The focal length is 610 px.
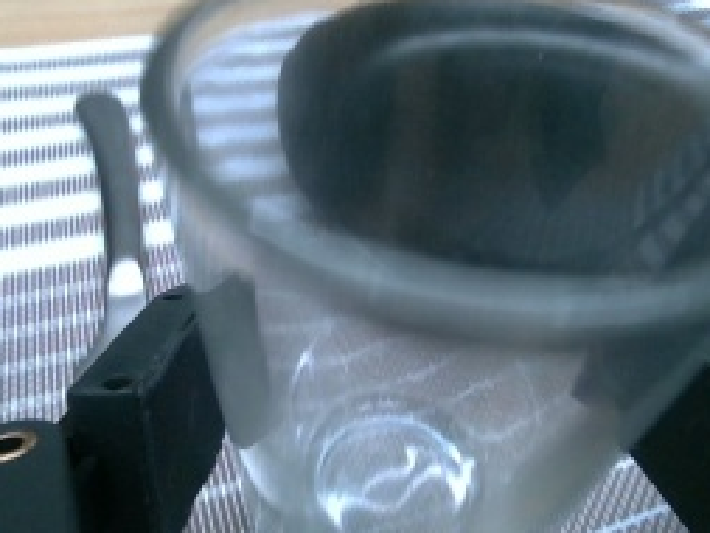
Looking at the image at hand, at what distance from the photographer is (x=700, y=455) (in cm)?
7.4

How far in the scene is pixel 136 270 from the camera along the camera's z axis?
0.600 feet

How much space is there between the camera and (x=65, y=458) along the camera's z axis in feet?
0.207

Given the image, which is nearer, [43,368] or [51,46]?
[43,368]

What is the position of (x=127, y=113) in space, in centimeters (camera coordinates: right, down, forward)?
(-9.1, -6.1, 24.7)

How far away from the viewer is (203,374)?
0.273ft

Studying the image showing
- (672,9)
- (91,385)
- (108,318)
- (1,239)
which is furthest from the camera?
(672,9)

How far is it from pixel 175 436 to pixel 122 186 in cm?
15.4

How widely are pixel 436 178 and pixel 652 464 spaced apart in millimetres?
79

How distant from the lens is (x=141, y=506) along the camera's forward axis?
0.227ft

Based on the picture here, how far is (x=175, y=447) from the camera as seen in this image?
2.95 inches

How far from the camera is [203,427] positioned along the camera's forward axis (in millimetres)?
83

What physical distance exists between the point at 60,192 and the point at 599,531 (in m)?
0.195

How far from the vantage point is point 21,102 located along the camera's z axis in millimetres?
250

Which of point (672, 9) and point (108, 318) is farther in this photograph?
point (672, 9)

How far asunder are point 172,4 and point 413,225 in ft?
0.787

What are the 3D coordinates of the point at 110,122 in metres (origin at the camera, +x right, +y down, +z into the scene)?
(-0.094, -0.056, 0.236)

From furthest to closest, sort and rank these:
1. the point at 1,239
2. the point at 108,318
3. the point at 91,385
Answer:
1. the point at 1,239
2. the point at 108,318
3. the point at 91,385

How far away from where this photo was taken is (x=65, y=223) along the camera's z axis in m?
0.200

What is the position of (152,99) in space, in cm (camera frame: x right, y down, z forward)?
(-8.2, -6.8, 25.0)

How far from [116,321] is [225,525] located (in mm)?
67

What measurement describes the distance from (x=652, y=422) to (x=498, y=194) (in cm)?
7.0
